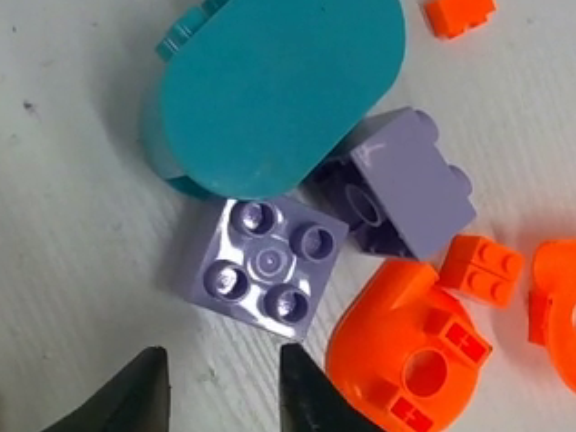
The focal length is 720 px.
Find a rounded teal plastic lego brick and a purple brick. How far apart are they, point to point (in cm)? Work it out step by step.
Rounded teal plastic lego brick: at (295, 48), depth ~ 15.3 cm
Purple brick: at (387, 182), depth ~ 16.3 cm
Difference in the image plane ~ 3.5 cm
Depth difference = 16.3 - 15.3 = 1.0 cm
Distance = sqrt(difference in the image plane**2 + depth difference**2) = sqrt(3.5**2 + 1.0**2) = 3.6 cm
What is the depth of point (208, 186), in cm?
15.1
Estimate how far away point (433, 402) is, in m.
0.194
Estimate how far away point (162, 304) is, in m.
0.182
